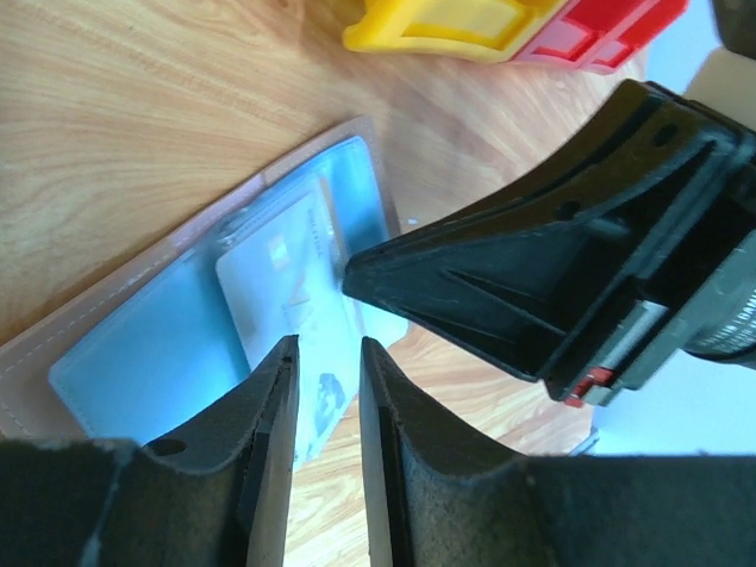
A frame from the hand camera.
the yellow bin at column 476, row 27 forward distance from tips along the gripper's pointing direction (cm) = 12.5
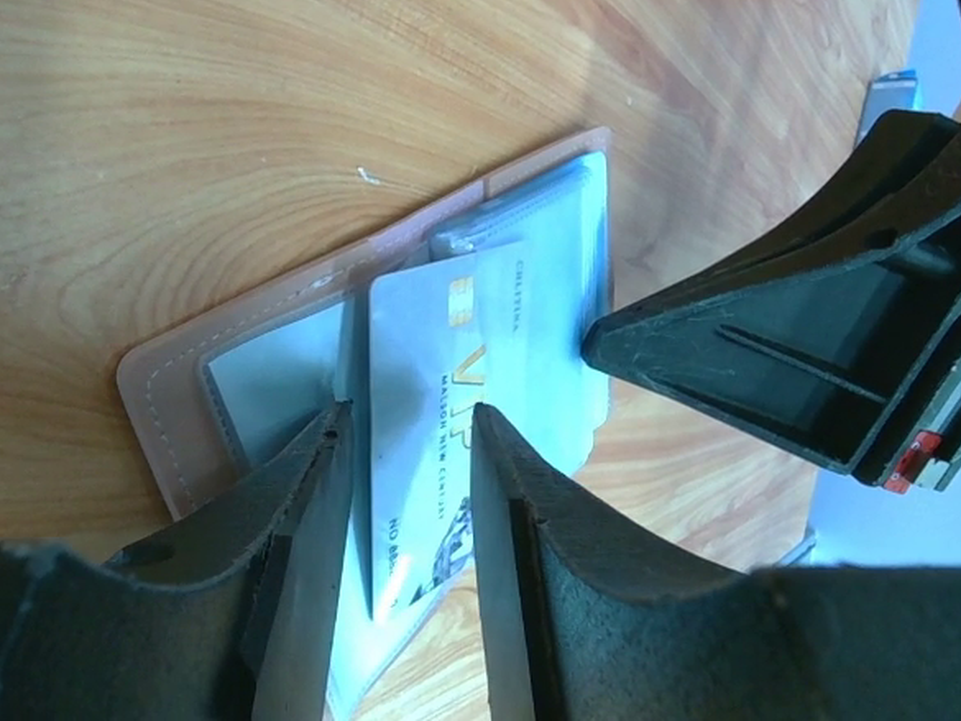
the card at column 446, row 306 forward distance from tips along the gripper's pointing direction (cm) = 2.5
